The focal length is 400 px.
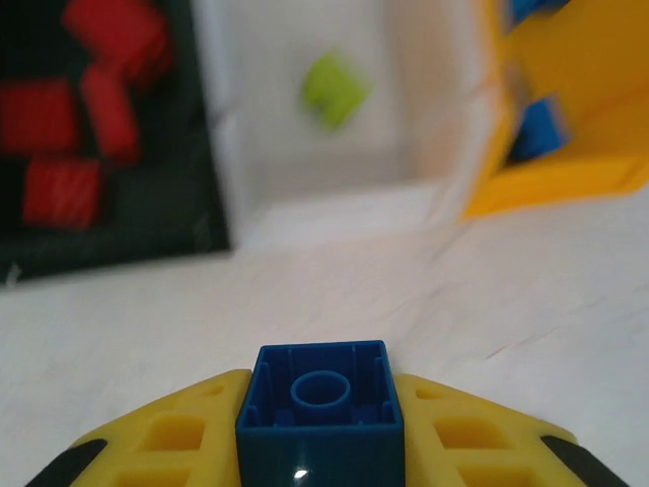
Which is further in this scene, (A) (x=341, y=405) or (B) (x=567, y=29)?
(B) (x=567, y=29)

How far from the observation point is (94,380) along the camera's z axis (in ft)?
0.724

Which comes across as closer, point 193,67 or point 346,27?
point 193,67

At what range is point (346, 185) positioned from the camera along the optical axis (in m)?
0.242

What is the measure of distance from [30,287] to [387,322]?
205mm

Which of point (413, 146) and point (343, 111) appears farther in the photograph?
point (413, 146)

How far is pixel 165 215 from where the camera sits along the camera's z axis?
0.225m

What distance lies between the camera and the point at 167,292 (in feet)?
0.747

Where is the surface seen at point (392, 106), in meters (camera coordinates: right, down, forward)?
(0.046, -0.087, 0.248)

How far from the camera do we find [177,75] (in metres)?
0.227

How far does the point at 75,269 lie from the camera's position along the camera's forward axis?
0.191 metres

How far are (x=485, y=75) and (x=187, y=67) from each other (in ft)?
0.413

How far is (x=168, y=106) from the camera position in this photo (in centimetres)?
22.7

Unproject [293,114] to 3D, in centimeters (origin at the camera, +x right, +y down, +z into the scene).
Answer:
(-1.5, -7.8, 23.8)

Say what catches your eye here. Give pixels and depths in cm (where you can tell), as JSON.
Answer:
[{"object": "orange-yellow rectangular plastic bin", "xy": [558, 183], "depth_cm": 21.8}, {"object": "small square blue plastic brick", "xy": [322, 401]}, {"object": "white plastic bin", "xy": [335, 208], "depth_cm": 19.9}]

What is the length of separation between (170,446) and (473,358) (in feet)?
0.753

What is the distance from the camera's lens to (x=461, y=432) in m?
0.065

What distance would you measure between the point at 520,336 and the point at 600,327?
60 mm
